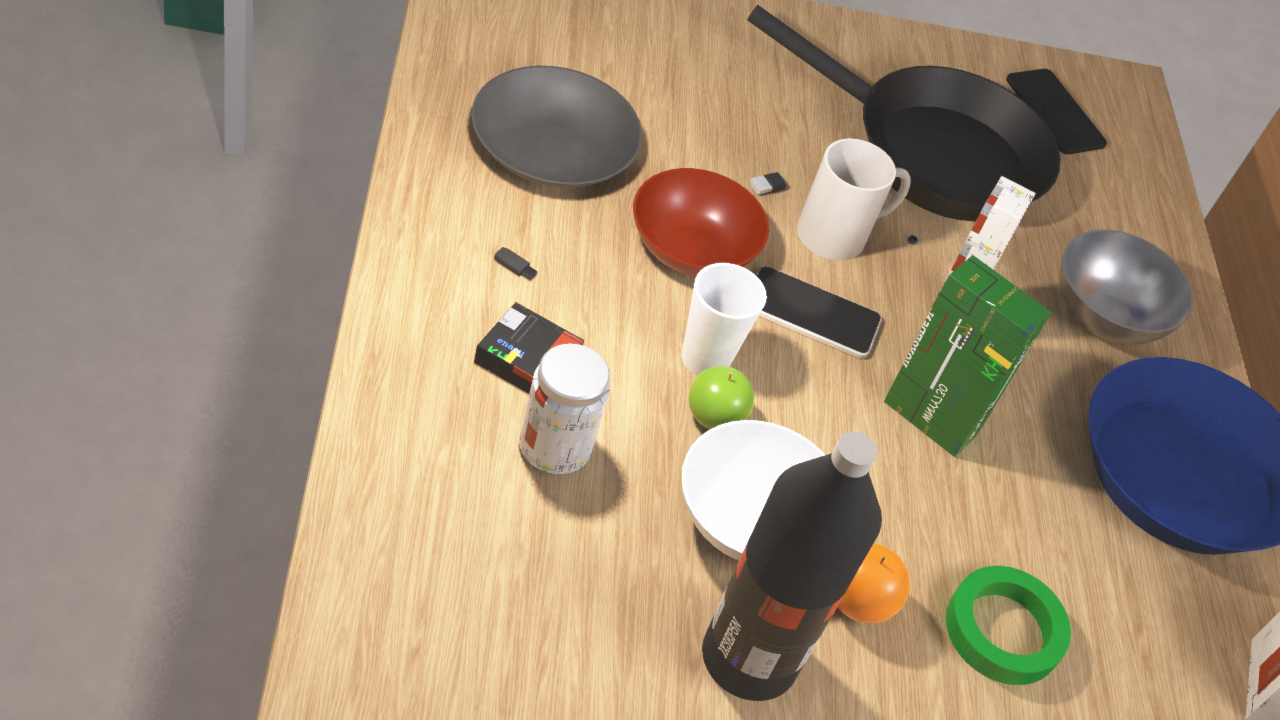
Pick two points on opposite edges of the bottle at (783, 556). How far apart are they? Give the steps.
True size: about 8.4 cm
Edges: (750, 537), (845, 591)
Size in pixels = sqrt((845 - 750)^2 + (591 - 537)^2) = 109 px
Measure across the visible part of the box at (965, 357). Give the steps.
True size: about 9.7 cm
Edges: (920, 330), (1008, 383)
Size in pixels = sqrt((1008 - 920)^2 + (383 - 330)^2) = 103 px
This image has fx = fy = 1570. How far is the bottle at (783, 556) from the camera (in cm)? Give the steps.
Distance = focal length * true size / size in pixels = 1570 * 8.4 / 109 = 121.0 cm
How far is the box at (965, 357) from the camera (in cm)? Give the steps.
Distance = focal length * true size / size in pixels = 1570 * 9.7 / 103 = 147.9 cm
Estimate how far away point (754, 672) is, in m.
1.31
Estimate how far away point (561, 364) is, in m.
1.39
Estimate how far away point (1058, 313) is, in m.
1.73
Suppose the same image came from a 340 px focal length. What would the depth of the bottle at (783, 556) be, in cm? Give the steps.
Distance = focal length * true size / size in pixels = 340 * 8.4 / 109 = 26.2 cm
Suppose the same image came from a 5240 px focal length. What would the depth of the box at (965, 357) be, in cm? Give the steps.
Distance = focal length * true size / size in pixels = 5240 * 9.7 / 103 = 493.5 cm
